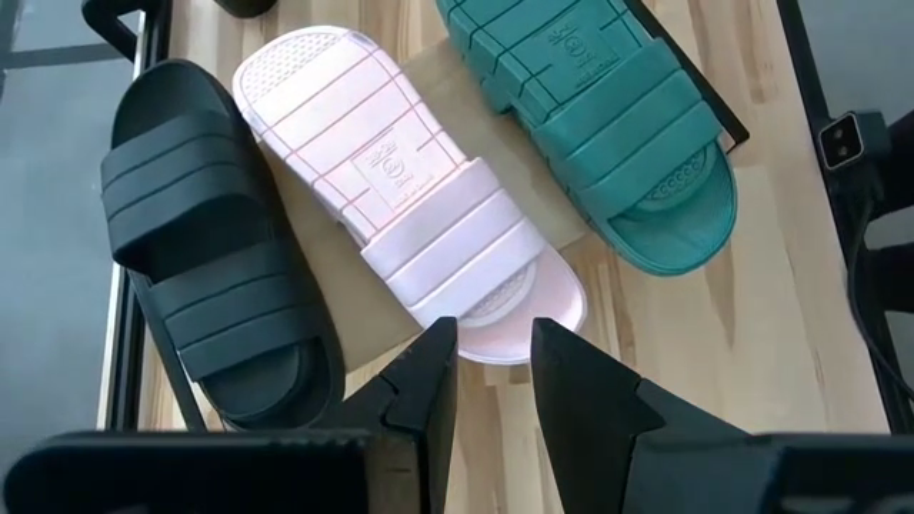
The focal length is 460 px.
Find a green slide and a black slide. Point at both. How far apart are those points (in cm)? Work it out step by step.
Green slide: at (566, 59), depth ≈ 29.6 cm
Black slide: at (204, 244), depth ≈ 28.5 cm
Offset across the image ≈ 25.6 cm
Depth offset = 29.6 − 28.5 = 1.1 cm
Total distance = √(offset across the image² + depth offset²) = √(25.6² + 1.1²) = 25.6 cm
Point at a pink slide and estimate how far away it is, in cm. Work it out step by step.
Location: (467, 264)
Opposite edges: (357, 240), (460, 152)
Apparent size = √((460 − 357)² + (240 − 152)²) = 135 px
Real size ≈ 8.6 cm
Depth = focal length × real size ÷ apparent size = 460 × 8.6 ÷ 135 = 29.3 cm
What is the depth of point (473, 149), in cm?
35.4
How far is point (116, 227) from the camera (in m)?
0.268
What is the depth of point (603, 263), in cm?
47.5
